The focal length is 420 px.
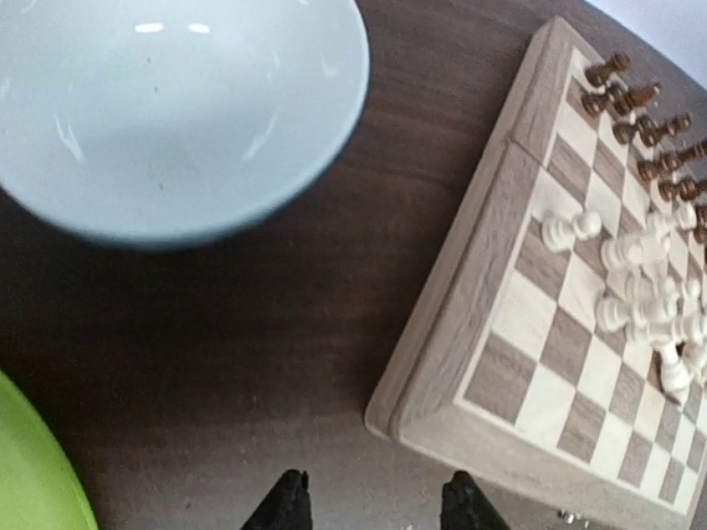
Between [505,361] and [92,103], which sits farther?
[505,361]

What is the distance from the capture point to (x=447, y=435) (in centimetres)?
14.4

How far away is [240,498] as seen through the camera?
0.137 metres

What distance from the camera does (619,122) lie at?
22.4 centimetres

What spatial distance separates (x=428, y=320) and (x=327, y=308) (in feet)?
0.130

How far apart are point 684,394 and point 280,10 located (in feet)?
0.996

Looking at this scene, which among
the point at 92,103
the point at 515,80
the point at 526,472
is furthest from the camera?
the point at 515,80

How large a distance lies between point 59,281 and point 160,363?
50mm

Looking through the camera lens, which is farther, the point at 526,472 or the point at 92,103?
the point at 526,472

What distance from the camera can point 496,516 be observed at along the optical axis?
6.7 cm

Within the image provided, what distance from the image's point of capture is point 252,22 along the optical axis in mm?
132

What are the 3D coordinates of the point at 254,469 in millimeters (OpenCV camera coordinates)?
(-38, 76, 141)

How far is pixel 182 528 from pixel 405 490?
0.093 m

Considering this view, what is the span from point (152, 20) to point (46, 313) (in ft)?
0.377

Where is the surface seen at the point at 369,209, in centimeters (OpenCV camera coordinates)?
(0.7, -2.4, 17.9)

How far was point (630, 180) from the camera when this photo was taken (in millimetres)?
221

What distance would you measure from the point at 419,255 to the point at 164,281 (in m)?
0.107

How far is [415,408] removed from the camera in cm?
14.2

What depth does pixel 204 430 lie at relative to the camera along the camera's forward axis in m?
0.138

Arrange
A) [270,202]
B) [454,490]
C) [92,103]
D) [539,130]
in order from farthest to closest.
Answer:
[539,130]
[92,103]
[270,202]
[454,490]

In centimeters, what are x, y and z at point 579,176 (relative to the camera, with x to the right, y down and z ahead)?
(12.1, -4.8, 19.9)

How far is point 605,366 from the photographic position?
182 mm

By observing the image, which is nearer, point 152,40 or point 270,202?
point 270,202
